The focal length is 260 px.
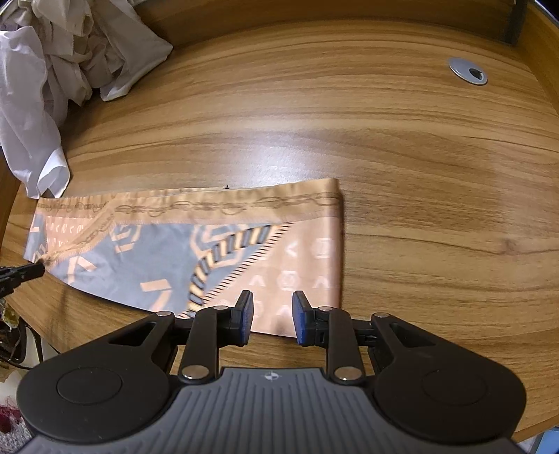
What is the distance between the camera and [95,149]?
15.64 inches

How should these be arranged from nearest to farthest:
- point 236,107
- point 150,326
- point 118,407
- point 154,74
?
point 118,407, point 150,326, point 236,107, point 154,74

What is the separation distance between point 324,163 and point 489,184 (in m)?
0.18

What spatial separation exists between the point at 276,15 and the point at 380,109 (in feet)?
1.07

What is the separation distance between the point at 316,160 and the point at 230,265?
0.437ft

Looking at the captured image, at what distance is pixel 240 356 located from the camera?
0.676ft

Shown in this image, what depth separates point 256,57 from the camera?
0.35 metres

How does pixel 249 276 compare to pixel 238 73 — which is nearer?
pixel 249 276

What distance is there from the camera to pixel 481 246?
0.18 metres

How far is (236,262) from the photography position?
232 millimetres

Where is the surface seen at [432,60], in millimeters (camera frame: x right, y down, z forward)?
(227, -239, 261)

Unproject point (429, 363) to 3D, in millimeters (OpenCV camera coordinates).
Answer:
(41, 36, 52)

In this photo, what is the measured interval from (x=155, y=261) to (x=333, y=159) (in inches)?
8.42

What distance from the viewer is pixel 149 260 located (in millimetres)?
261

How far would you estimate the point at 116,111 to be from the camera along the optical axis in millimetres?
419

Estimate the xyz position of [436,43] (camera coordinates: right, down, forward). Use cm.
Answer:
(25.8, -29.0, 27.0)

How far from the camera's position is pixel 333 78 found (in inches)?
11.42

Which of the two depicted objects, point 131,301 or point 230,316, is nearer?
point 230,316

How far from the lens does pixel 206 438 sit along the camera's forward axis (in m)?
0.03

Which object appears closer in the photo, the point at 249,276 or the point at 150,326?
the point at 150,326

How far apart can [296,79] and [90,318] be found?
16.58 inches

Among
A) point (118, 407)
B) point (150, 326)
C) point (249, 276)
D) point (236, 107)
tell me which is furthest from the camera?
point (236, 107)

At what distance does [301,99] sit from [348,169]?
0.384 feet
